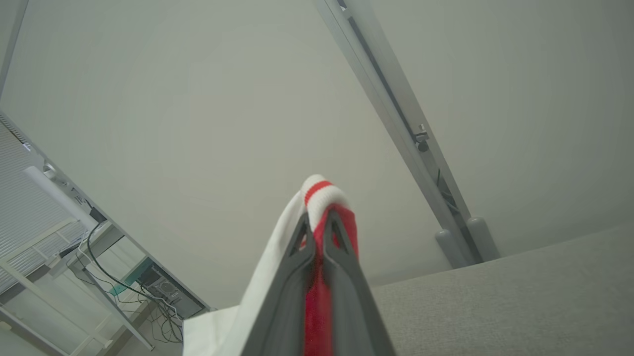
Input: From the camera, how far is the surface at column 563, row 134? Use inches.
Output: 15.9 inches
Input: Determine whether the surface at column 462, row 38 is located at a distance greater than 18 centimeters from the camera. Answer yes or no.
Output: yes
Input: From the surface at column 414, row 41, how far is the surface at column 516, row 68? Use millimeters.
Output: 163 millimeters
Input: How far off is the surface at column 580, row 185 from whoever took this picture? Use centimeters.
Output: 42.9 centimeters
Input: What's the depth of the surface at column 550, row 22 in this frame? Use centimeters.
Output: 34.6 centimeters
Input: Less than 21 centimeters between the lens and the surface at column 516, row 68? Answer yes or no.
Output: no
